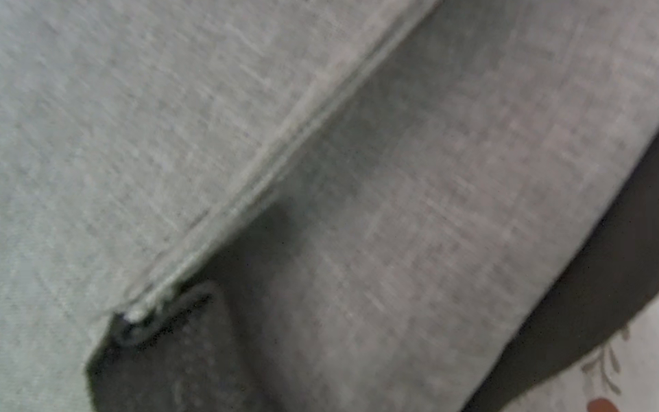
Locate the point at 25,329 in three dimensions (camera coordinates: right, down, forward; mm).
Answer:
(-62, 25, 119)

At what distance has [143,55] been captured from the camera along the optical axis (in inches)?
4.02

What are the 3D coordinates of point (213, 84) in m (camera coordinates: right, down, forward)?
(-0.019, -0.020, 0.092)

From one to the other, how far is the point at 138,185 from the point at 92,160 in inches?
0.51

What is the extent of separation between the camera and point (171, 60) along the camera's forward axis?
0.098 metres

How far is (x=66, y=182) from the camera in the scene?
4.38 inches

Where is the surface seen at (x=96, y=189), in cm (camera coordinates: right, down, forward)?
(-4.4, -0.3, 10.7)

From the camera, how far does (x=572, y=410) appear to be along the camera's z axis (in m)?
0.090

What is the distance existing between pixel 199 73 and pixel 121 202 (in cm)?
2.9

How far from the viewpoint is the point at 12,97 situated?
123mm

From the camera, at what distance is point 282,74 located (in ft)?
0.275

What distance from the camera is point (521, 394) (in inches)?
3.79

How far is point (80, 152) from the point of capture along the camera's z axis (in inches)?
4.32

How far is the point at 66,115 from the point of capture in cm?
11.3
